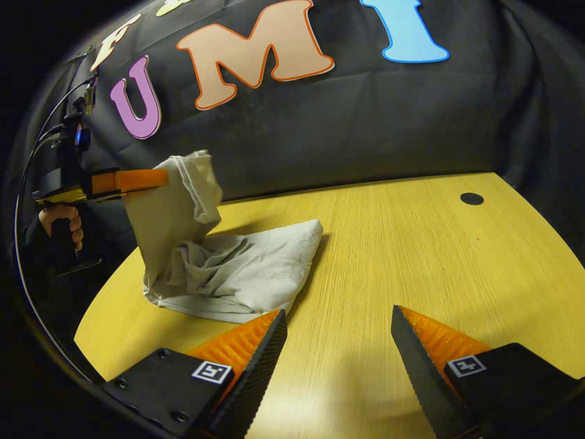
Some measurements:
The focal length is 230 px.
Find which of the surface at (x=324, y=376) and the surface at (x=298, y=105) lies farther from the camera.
the surface at (x=298, y=105)
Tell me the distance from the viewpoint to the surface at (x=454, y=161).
17.4 in
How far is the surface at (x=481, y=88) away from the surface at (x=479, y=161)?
9.1 in
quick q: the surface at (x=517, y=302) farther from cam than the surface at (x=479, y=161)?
no
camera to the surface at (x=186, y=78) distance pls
17.3 in
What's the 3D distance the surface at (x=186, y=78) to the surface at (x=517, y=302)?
33.8 in
